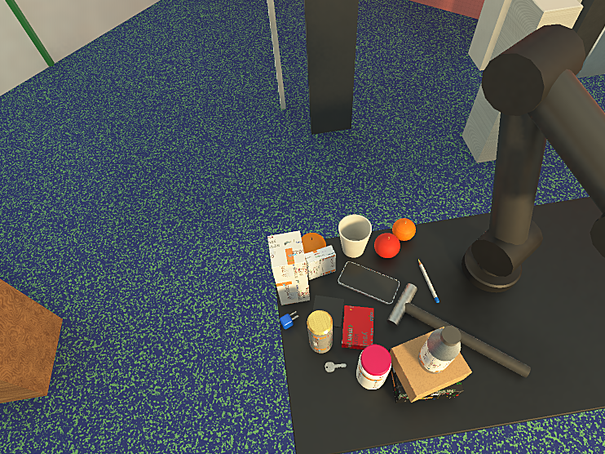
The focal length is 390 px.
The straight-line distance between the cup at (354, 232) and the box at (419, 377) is 41 cm.
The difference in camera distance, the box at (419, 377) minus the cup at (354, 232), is -30 cm.
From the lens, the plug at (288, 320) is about 92 cm away.
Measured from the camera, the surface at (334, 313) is 95 cm away.
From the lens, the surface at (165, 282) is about 200 cm away.
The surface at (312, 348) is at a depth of 89 cm.
